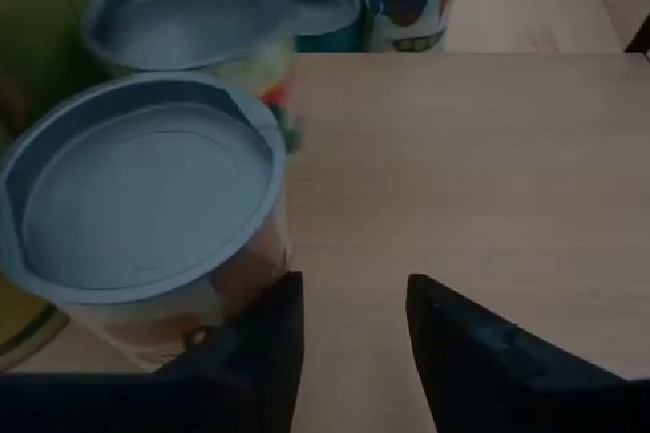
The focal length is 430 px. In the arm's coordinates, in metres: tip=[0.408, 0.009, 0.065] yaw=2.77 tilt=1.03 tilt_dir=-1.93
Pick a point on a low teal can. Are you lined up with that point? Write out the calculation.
Low teal can: at (328, 7)
Spot straight below the gripper: (360, 345)
Error right in the image ~ -0.010 m
Error up in the image ~ 0.218 m
Image right, in the arm's axes = (cos(yaw), sin(yaw)) = (cos(2.77), sin(2.77)) = (-0.932, 0.363)
Image up, in the arm's axes = (-sin(yaw), cos(yaw)) = (-0.363, -0.932)
Move = error right * image right + error up * image up = -0.010 * (-0.932, 0.363) + 0.218 * (-0.363, -0.932) = (-0.070, -0.207) m
Target = tip + move = (0.408, 0.009) + (-0.070, -0.207) = (0.338, -0.198) m
Distance to move = sqrt((-0.070)**2 + (-0.207)**2) = 0.219 m
Lined up (within 0.02 m)? 0.219 >= 0.02, so no
